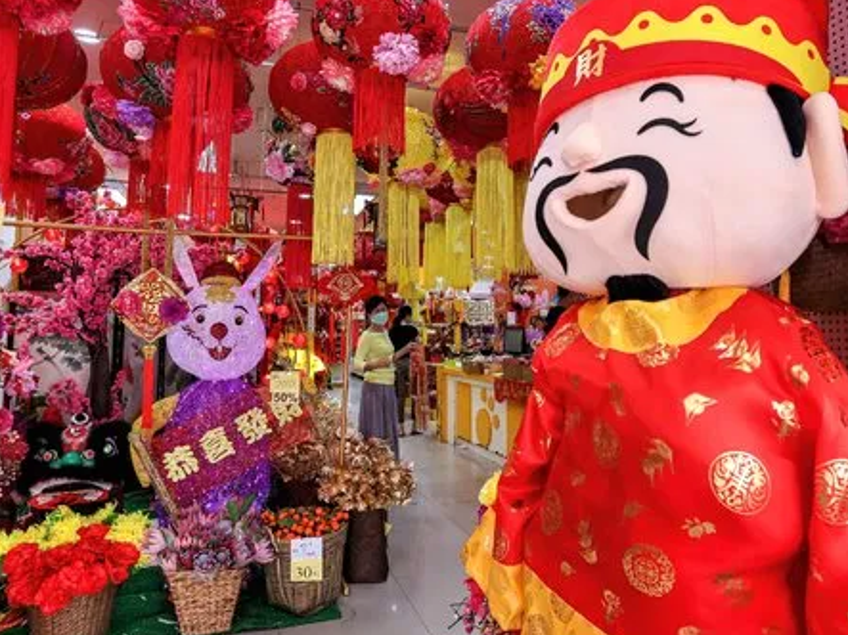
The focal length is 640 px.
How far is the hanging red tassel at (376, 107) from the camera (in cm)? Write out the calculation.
Edge pixels: (376, 68), (373, 157)
Actual size ≈ 36.6 cm
Size in pixels = √((376 − 373)² + (157 − 68)²) = 89 px
Depth = focal length × actual size ÷ size in pixels = 640 × 36.6 ÷ 89 = 263.2 cm
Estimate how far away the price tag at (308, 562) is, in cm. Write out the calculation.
Edge pixels: (306, 537), (306, 582)
Actual size ≈ 19.4 cm
Size in pixels = 582 − 537 = 45 px
Depth = focal length × actual size ÷ size in pixels = 640 × 19.4 ÷ 45 = 275.9 cm
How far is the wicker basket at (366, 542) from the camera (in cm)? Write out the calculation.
Edge pixels: (367, 509), (367, 584)
Actual size ≈ 37.3 cm
Size in pixels = 584 − 509 = 75 px
Depth = focal length × actual size ÷ size in pixels = 640 × 37.3 ÷ 75 = 318.3 cm
